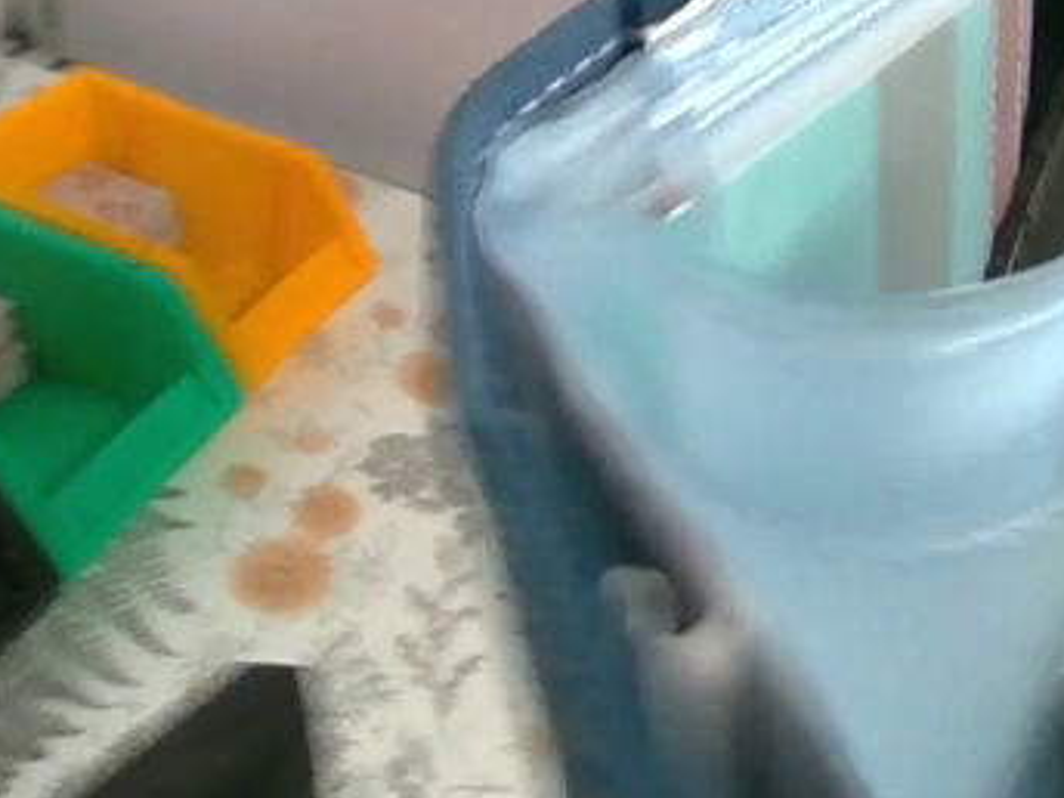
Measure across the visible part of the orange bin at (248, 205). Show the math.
True size ≈ 18.5 cm
Edges: (26, 100), (337, 309)
Apparent size = sqrt((337 - 26)^2 + (309 - 100)^2) = 375 px
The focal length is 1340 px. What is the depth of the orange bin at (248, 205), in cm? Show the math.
Distance from the camera = focal length * true size / apparent size = 1340 * 18.5 / 375 = 66.1 cm
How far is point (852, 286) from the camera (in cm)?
9.8
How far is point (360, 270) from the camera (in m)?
0.685
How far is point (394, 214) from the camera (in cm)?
78.0
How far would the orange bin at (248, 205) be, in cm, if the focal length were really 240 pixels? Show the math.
Distance from the camera = focal length * true size / apparent size = 240 * 18.5 / 375 = 11.8 cm
